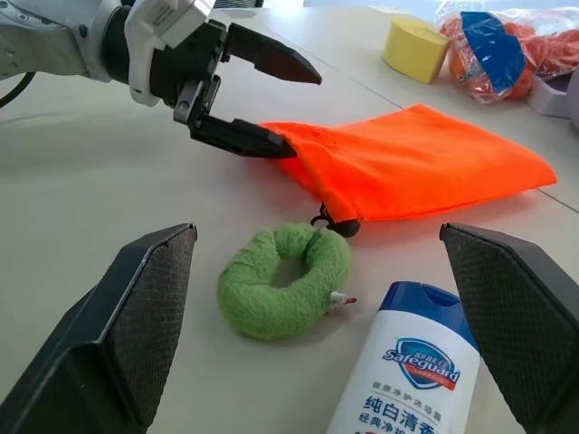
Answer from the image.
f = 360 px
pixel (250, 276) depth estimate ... 6.7 inches.
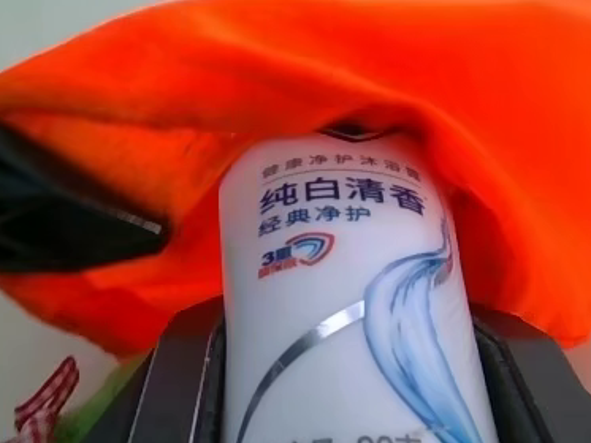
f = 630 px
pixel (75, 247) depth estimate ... 4.1 inches.
